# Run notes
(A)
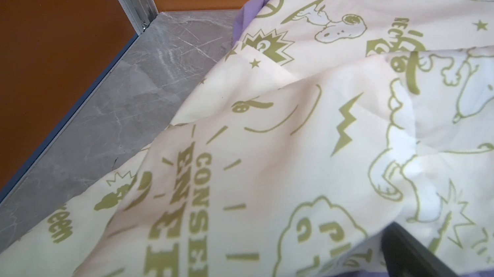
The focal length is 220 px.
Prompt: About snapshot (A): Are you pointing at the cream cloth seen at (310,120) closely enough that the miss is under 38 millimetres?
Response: No

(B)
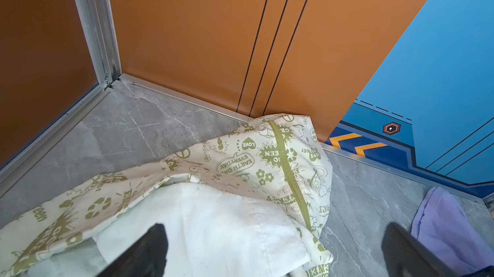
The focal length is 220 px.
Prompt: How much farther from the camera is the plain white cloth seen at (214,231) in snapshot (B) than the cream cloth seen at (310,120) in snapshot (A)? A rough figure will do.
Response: 180 millimetres

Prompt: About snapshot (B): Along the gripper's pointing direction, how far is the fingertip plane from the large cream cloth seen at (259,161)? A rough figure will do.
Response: 303 millimetres

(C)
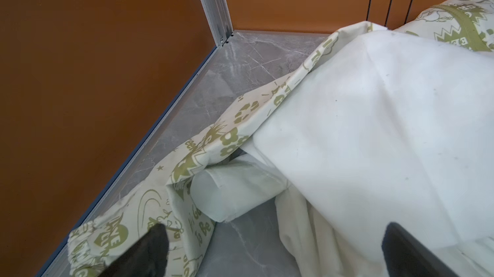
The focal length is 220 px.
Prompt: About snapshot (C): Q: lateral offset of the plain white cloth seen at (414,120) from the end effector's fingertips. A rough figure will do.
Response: 85 millimetres to the right

